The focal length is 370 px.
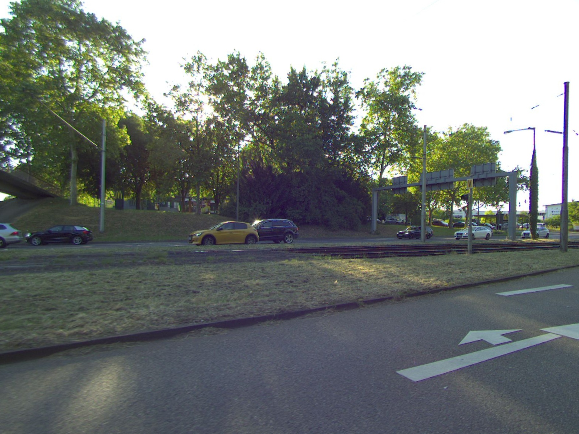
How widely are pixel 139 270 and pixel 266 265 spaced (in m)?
3.31

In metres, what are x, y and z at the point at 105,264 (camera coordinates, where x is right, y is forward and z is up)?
(-5.23, 10.49, -1.30)

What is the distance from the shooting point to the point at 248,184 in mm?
43632

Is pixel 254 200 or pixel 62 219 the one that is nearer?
pixel 62 219

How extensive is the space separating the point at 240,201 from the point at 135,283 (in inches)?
1389

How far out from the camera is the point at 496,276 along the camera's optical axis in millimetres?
9572

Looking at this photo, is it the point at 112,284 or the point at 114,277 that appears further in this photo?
the point at 114,277

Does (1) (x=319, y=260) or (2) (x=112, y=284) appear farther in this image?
(1) (x=319, y=260)

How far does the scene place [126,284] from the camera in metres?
7.61

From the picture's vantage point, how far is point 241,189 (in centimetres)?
4274

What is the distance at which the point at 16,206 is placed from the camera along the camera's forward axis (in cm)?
3844

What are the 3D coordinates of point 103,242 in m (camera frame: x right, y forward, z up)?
(-15.20, 30.23, -2.00)

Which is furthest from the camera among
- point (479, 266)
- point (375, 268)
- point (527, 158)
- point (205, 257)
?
point (527, 158)

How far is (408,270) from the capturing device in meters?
9.96

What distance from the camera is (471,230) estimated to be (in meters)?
37.5

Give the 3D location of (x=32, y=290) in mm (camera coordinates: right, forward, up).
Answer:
(-4861, 7013, -1330)

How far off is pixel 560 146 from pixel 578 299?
13762mm

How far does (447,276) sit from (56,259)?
12.1m

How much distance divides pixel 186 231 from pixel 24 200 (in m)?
19.3

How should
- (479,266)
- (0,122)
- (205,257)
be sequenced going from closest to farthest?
(479,266) < (205,257) < (0,122)

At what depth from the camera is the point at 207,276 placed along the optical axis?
865 cm

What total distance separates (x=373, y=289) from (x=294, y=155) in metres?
36.8

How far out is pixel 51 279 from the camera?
25.7 feet
